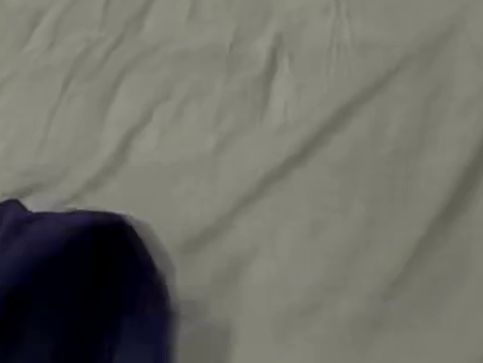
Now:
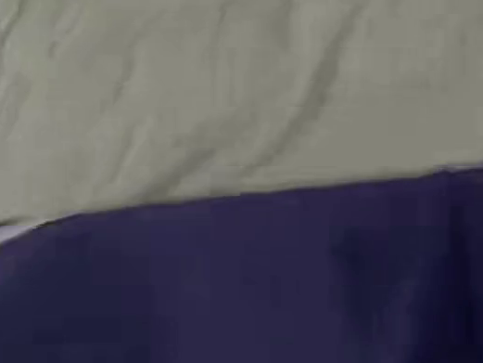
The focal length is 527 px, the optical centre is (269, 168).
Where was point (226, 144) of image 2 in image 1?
[45, 185]
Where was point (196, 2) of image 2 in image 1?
[47, 70]
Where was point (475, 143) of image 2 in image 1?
[209, 212]
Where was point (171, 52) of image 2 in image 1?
[20, 106]
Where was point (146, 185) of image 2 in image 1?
out of view
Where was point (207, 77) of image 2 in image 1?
[42, 133]
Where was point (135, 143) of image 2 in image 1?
out of view
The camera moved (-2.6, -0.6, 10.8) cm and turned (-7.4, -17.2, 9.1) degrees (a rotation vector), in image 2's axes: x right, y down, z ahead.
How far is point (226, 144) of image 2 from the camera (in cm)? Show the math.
Same point in image 1: (45, 185)
Lens distortion: too large to triangulate
Depth by eye ≈ 28.0 cm
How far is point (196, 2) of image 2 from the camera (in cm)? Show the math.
Same point in image 1: (47, 70)
Lens distortion: too large to triangulate
Depth by eye ≈ 36.5 cm
